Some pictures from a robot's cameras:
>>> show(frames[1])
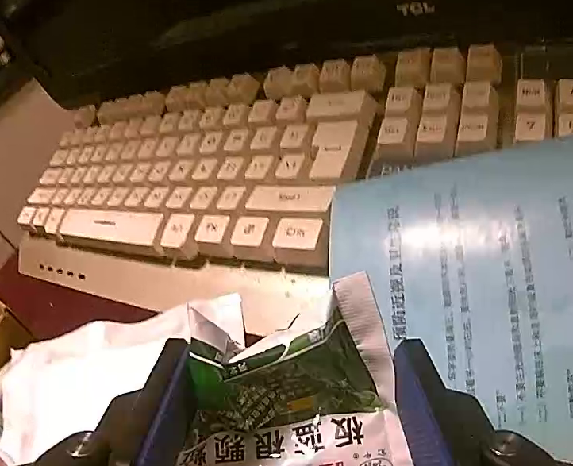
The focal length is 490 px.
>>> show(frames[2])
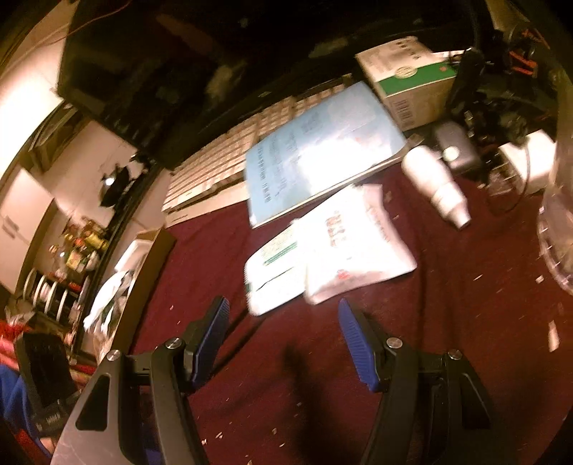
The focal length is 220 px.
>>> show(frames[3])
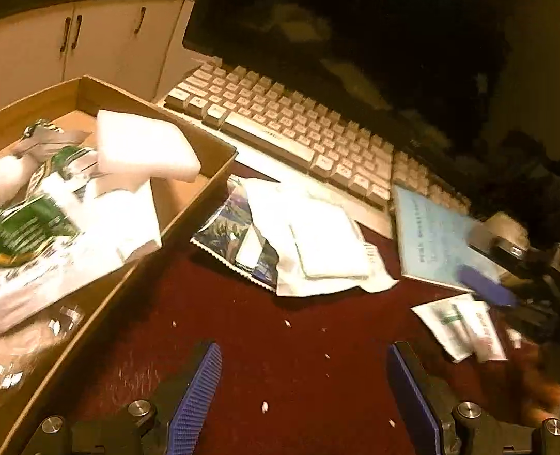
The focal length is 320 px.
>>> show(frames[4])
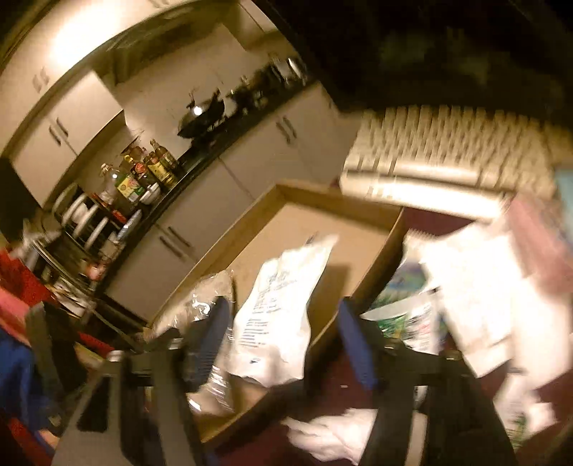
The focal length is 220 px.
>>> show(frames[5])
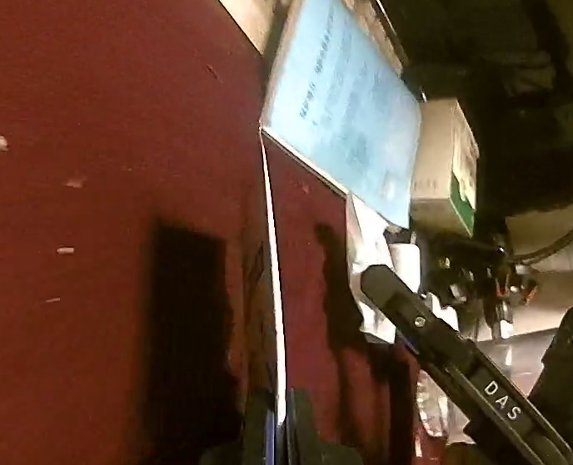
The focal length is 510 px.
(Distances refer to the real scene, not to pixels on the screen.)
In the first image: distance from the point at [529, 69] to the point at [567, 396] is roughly 5.7 in
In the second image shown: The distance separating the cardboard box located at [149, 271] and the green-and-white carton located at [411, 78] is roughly 16.3 in.
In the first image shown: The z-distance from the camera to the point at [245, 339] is 8.5 in.
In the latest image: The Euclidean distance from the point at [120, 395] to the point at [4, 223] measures 2.2 in.
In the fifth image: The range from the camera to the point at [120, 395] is 5.2 in.
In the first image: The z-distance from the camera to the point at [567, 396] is 4.9 in.
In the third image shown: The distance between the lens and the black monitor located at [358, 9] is 12.4 in.
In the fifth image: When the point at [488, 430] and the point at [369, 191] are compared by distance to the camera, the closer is the point at [488, 430].
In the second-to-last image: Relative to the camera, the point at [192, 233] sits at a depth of 34.7 in.
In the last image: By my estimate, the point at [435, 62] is 16.9 in from the camera.
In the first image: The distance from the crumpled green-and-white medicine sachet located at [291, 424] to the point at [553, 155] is 5.1 in.
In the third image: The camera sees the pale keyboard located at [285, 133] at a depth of 13.7 in.
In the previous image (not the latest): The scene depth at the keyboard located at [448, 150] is 7.3 in.
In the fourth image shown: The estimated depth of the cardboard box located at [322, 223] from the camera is 10.7 in.
